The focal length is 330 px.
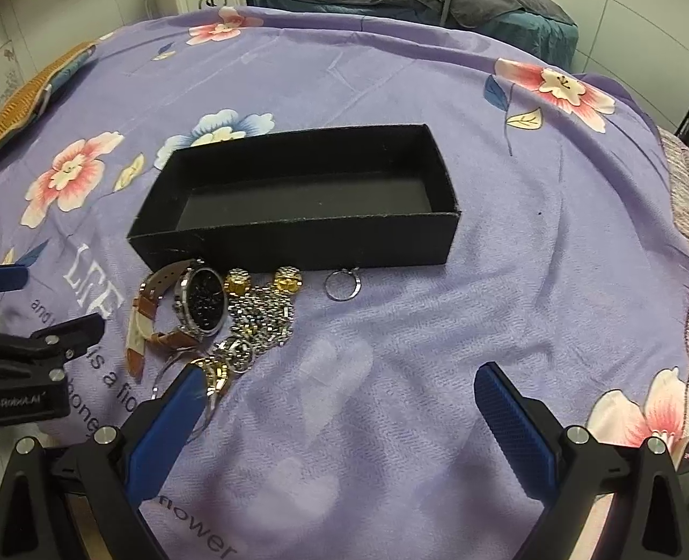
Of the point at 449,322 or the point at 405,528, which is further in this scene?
the point at 449,322

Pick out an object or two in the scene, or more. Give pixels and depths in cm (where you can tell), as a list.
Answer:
- silver ring (342,284)
- woven orange cushion (28,101)
- empty black box (297,203): 23.2 cm
- silver chain (262,314)

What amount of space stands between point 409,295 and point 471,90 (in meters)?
0.280

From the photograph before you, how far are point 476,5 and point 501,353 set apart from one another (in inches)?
34.05

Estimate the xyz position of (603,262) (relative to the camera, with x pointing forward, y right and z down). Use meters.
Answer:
(0.180, 0.184, -0.011)

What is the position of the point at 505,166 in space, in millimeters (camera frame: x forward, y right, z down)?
(236, 132, -92)

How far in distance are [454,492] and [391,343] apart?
8.3 centimetres

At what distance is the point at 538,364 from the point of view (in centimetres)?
14.9

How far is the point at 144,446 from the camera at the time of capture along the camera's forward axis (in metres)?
0.064

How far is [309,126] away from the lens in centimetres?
29.4

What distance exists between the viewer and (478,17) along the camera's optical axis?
58.1 centimetres

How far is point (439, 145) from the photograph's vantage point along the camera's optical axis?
0.261 meters

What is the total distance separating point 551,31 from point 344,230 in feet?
3.287

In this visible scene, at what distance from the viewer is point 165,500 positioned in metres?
0.123

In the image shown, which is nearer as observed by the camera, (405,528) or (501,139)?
(405,528)

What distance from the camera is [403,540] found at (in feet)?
0.364

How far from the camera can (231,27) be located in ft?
1.630

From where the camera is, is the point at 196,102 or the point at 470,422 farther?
the point at 196,102
